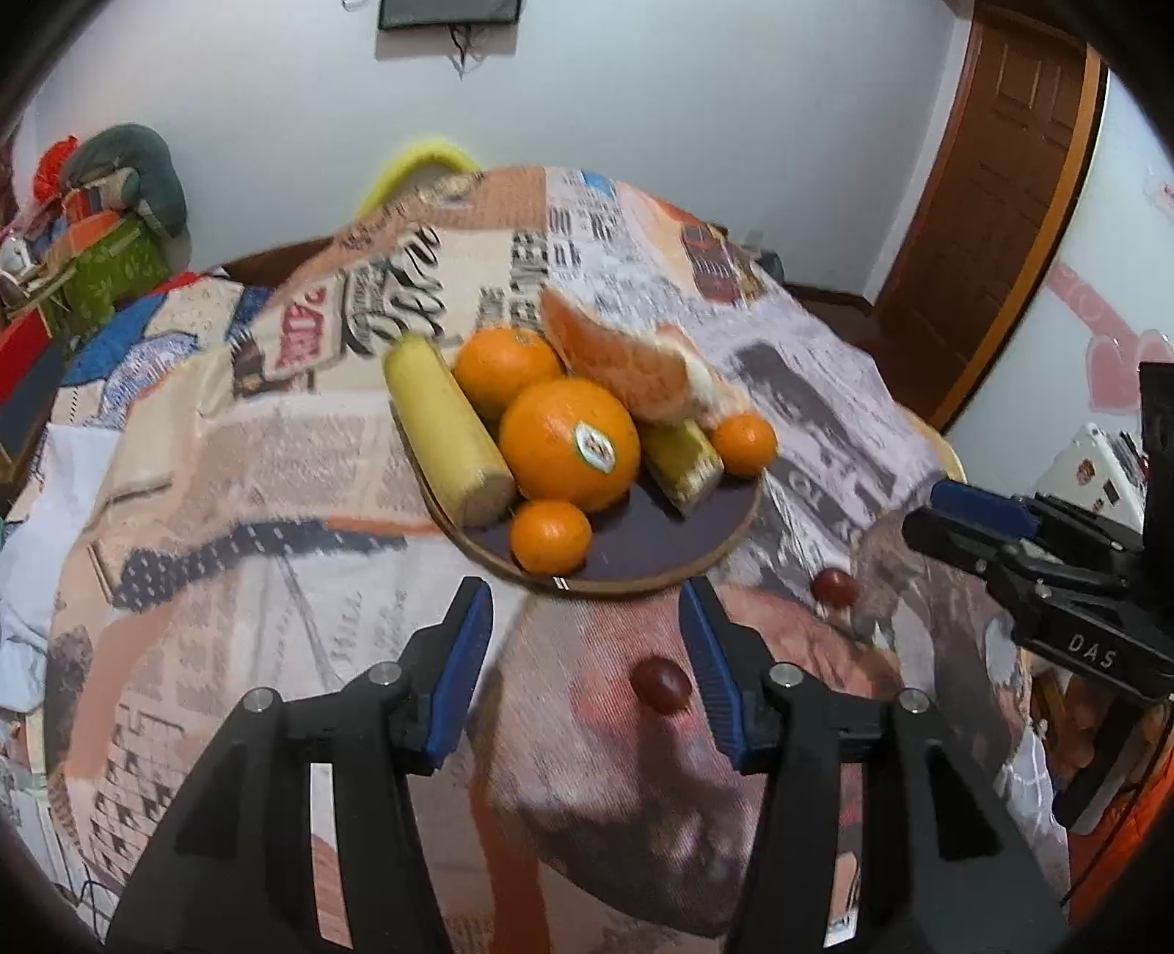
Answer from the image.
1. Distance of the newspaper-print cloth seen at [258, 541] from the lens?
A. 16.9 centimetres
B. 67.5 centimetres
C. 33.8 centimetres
A
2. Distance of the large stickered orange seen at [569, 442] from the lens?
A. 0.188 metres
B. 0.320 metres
A
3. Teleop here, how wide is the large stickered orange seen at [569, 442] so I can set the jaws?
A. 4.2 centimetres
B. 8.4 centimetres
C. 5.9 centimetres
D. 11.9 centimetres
C
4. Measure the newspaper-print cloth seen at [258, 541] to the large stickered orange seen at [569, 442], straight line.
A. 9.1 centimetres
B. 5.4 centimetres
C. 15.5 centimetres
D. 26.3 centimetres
C
